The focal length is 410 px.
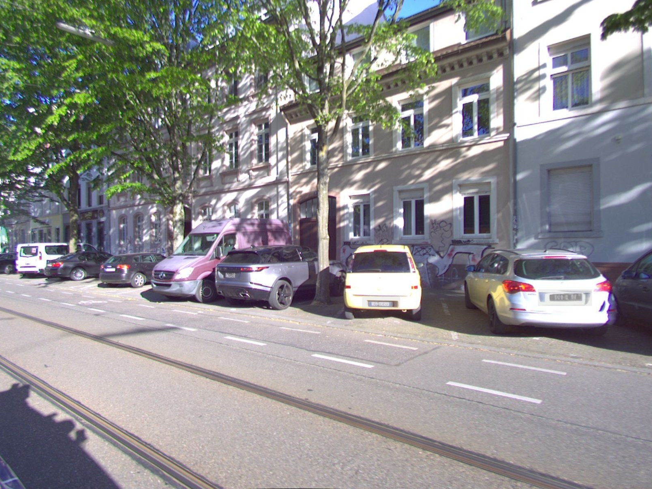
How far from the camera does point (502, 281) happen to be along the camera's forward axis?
23.8ft

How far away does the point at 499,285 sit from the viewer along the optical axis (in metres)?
7.25

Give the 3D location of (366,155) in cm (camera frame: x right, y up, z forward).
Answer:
(155, 333, 1586)

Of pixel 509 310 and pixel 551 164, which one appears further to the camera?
pixel 551 164

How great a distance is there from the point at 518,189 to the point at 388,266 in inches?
246

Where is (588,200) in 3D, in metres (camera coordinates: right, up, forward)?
(7.20, 1.19, 11.71)

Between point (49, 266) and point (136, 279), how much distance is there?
7249 millimetres

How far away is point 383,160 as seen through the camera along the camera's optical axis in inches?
602

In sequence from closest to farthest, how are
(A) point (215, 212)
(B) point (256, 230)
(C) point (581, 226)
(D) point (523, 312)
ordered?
(D) point (523, 312)
(C) point (581, 226)
(B) point (256, 230)
(A) point (215, 212)

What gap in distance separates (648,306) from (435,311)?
3852 millimetres

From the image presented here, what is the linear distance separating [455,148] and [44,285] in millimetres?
19203

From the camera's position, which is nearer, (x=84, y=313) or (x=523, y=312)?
(x=523, y=312)

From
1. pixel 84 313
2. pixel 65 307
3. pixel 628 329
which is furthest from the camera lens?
pixel 65 307

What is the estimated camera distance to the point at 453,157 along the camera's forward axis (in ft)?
44.9

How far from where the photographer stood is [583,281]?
21.3 feet

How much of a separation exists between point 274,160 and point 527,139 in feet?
34.2

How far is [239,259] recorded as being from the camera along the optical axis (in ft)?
34.5

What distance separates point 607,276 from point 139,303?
1152cm

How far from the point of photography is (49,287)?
17663 mm

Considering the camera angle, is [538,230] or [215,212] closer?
[538,230]

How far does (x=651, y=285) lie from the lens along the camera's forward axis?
7.08 m

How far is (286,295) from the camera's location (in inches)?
421

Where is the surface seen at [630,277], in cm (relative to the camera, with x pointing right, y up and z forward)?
(543, -58, 766)
